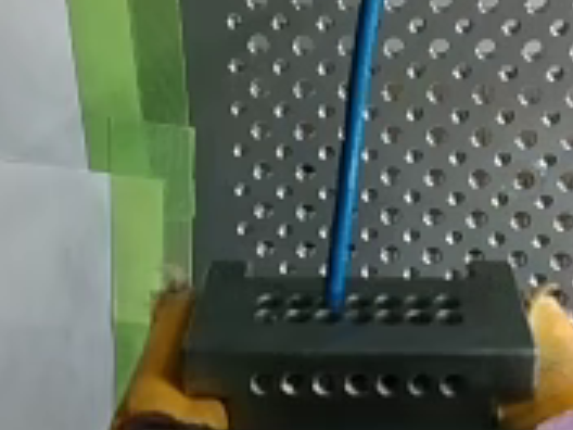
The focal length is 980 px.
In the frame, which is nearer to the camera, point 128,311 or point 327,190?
point 327,190

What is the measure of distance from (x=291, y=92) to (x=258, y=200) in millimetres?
56

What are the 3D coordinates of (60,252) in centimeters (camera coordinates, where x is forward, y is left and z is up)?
(49.2, 11.1, -1.8)

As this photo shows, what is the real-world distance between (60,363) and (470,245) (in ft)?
0.732

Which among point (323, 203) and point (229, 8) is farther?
point (323, 203)

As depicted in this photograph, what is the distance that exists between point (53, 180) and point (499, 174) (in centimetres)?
21.1

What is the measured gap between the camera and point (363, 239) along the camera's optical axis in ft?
1.521

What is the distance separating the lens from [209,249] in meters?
0.477

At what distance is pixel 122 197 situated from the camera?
1.551 feet

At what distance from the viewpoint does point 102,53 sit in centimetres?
44.4

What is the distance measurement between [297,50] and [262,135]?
4.4 cm

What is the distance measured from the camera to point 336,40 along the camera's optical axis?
0.426m

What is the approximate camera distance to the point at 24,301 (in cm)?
51.0

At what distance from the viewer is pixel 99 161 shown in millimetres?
466

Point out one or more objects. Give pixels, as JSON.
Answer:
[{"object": "grey connector", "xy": [359, 343]}]

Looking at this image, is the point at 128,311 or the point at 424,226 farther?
the point at 128,311

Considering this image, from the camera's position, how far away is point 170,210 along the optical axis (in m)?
0.471

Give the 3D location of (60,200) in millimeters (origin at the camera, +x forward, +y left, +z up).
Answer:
(479, 109, 7)
